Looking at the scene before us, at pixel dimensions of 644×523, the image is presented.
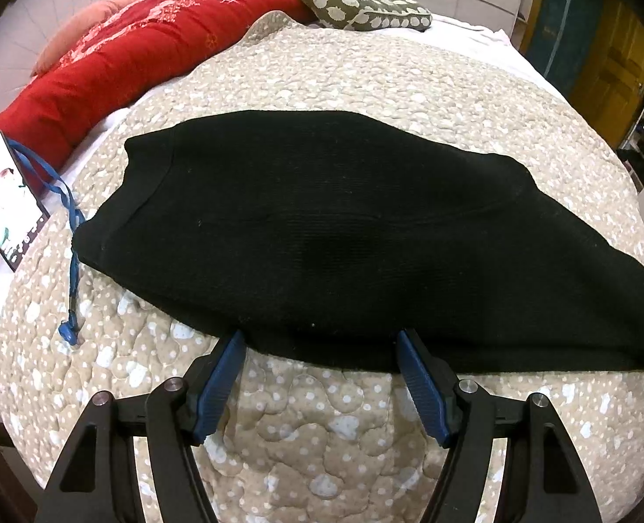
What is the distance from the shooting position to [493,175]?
5.50 inches

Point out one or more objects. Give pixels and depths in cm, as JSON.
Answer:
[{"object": "black pants", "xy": [322, 243], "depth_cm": 11.7}]

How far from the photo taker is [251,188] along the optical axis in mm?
131

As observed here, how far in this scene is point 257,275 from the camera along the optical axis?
11.1 centimetres

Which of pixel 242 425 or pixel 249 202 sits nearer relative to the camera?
pixel 242 425

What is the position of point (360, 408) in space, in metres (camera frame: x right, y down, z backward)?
(0.017, 0.065, -0.106)

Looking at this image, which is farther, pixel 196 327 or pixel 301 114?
pixel 301 114

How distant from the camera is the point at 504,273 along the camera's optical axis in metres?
0.115

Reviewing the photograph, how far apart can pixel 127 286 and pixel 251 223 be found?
7.6cm

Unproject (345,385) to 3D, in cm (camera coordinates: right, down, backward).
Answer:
(1.1, 5.6, -11.2)

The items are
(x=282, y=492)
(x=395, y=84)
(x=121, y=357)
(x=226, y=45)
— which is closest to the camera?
(x=282, y=492)

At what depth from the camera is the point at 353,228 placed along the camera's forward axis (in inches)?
4.70

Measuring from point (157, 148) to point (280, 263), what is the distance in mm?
133

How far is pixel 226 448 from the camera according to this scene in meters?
0.095

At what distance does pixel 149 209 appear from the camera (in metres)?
0.129

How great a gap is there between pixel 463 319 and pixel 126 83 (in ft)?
1.461

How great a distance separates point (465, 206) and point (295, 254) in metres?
0.095

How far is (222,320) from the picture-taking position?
10.9cm
